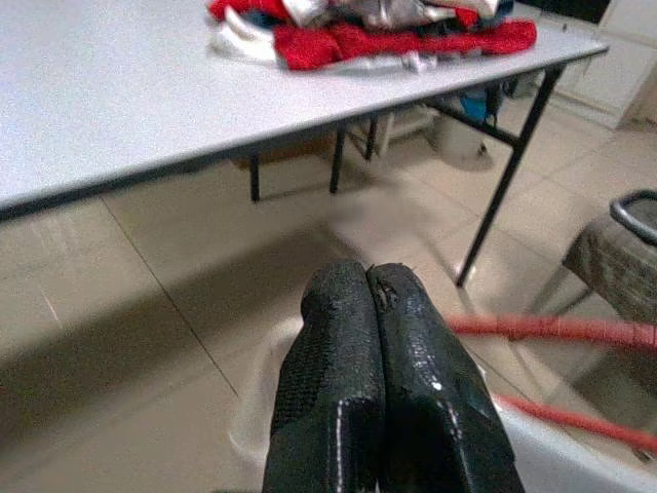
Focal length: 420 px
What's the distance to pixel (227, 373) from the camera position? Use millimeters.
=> The estimated depth of pixel (227, 373) from the camera is 968 mm.
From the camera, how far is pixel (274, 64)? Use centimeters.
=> The depth of pixel (274, 64) is 50.6 cm.
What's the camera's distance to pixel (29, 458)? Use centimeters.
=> From the viewpoint of this photo, pixel (29, 458) is 81.6 cm away.
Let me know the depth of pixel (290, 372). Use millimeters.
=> Relative to the camera, pixel (290, 372) sits at a depth of 65 mm.
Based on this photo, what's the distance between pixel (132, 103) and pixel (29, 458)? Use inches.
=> Pixel (29, 458) lies at a distance from pixel (132, 103) of about 31.9 in.
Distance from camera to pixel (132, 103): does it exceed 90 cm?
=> no
